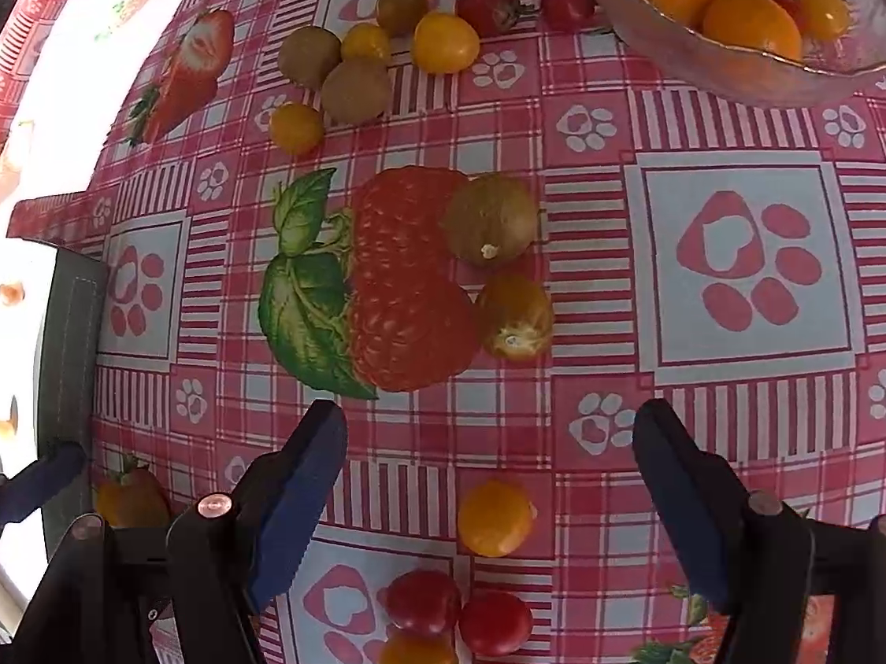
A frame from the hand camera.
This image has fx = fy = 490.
Toward the yellow tomato seen at 445,42, the round tan fruit seen at 489,223 must move in the image in this vertical direction: up.
The way the small yellow fruit seen at 366,38 must go, vertically in the frame, to land at the round tan fruit seen at 489,223 is down.
